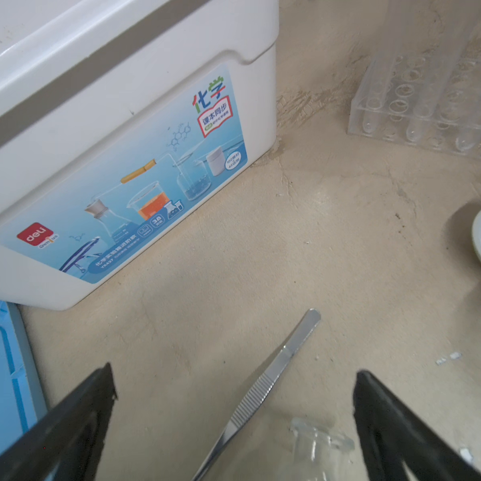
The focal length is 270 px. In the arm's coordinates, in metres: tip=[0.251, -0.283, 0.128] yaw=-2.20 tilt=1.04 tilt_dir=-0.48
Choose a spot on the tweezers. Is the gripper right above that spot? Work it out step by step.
Tweezers: at (262, 383)
Where the gripper would land: (269, 397)
Error right in the picture ≈ -0.004 m
Error up in the picture ≈ 0.008 m
Picture right, in the arm's axes = (cos(yaw), sin(yaw)) = (cos(-2.20), sin(-2.20)) = (-0.589, -0.808)
Picture up, in the arm's axes = (-sin(yaw), cos(yaw)) = (0.808, -0.589)
Move = error right * picture right + error up * picture up = -0.004 * (-0.589, -0.808) + 0.008 * (0.808, -0.589) = (0.009, -0.001) m
Goal = tip + move = (0.251, -0.283) + (0.009, -0.001) = (0.260, -0.284) m
Distance to move = sqrt(0.009^2 + (-0.001)^2) = 0.009 m
Lined up (within 0.02 m)? 0.009 < 0.02, so yes
